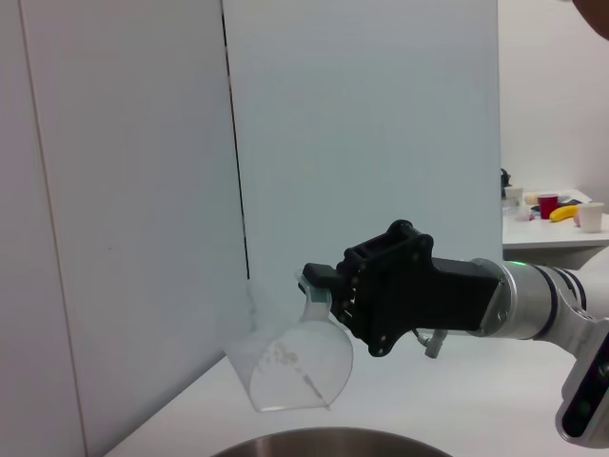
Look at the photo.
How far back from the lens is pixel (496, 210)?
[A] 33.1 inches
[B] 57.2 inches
A
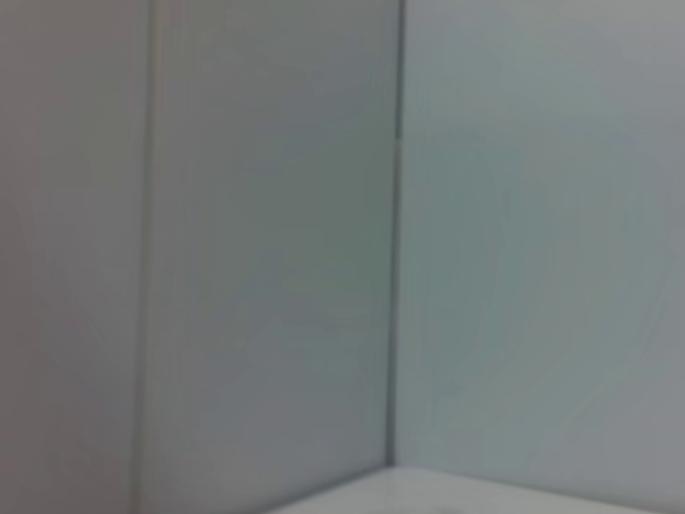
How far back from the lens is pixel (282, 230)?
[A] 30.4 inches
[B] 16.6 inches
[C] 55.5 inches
A
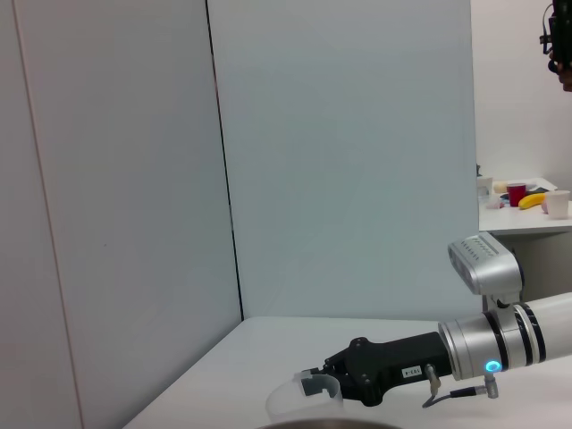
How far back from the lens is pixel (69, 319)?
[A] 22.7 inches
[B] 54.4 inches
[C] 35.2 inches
A
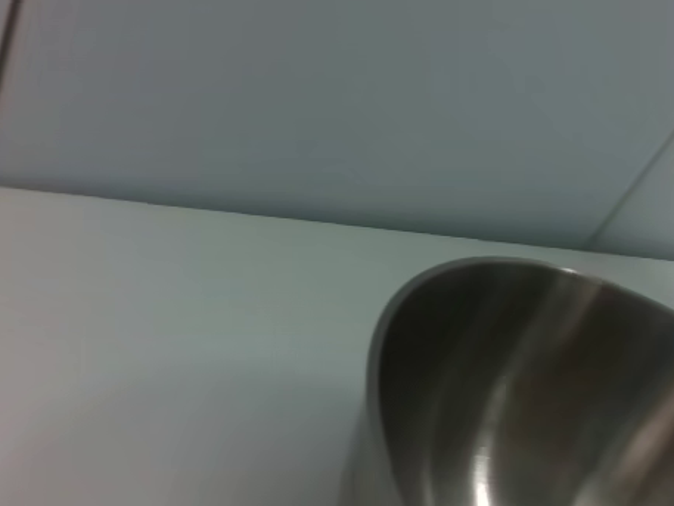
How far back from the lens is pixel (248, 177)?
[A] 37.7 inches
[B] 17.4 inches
B
